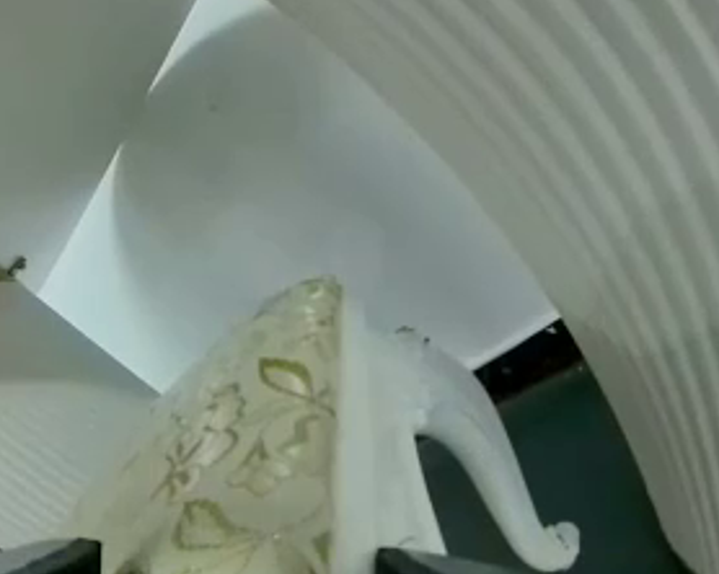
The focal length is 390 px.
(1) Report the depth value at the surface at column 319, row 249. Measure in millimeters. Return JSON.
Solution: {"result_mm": 523}
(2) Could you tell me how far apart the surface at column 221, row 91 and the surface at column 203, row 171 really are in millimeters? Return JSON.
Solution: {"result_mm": 105}
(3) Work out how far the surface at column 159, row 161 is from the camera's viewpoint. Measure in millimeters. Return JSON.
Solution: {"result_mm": 477}
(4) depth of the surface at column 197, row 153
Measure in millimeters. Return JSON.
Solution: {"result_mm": 475}
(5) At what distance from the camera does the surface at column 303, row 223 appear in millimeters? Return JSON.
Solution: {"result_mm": 510}
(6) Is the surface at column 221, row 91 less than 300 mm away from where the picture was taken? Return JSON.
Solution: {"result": false}
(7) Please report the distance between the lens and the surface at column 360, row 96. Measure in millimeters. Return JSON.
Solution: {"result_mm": 446}
